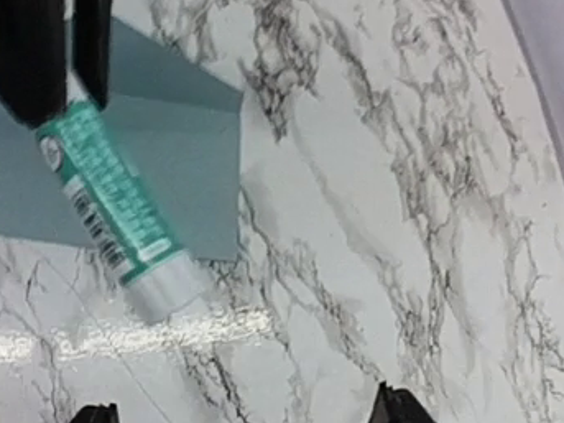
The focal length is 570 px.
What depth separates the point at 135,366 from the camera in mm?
342

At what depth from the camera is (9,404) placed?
0.30m

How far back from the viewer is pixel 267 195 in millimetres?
409

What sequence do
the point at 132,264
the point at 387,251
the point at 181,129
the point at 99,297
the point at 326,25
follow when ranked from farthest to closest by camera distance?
the point at 326,25, the point at 387,251, the point at 181,129, the point at 99,297, the point at 132,264

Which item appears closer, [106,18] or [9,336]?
[106,18]

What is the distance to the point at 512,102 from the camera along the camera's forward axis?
1.788 ft

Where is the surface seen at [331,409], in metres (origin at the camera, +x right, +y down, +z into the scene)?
(0.036, 0.140, 0.387)

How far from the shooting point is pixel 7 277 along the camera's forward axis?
0.32 meters

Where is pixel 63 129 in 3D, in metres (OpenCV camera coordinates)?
(-0.056, -0.020, 0.136)

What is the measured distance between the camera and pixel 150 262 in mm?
137

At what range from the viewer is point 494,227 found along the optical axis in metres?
0.49

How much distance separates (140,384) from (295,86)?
252mm

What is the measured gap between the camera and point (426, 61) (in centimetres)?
51.0

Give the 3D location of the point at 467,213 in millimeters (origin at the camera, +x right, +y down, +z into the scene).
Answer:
(162, 4, 481)

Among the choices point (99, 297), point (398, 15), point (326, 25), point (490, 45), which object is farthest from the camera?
point (490, 45)

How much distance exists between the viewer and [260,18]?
1.466 ft

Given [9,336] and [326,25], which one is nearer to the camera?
[9,336]

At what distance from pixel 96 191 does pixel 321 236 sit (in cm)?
29.2

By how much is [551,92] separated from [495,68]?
86 millimetres

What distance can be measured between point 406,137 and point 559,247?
0.20m

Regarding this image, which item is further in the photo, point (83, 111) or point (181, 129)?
point (181, 129)

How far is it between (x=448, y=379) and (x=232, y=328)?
18.4 centimetres

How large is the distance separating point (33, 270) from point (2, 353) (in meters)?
0.06
